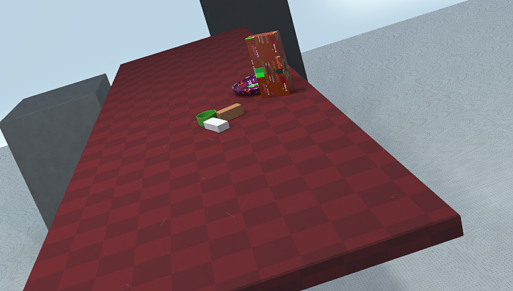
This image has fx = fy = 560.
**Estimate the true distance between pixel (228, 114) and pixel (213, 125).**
approx. 59mm

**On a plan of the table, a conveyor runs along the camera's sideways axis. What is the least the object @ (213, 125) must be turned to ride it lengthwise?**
approx. 56 deg

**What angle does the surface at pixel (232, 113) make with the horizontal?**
approx. 90 deg

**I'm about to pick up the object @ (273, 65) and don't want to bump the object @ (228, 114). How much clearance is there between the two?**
approx. 83mm

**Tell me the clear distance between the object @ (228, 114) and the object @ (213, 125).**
approx. 9mm

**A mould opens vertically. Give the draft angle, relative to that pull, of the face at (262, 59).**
approx. 0 deg

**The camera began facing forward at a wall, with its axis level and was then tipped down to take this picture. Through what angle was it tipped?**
approx. 20 deg

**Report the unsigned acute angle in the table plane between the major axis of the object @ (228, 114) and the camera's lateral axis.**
approx. 27 deg

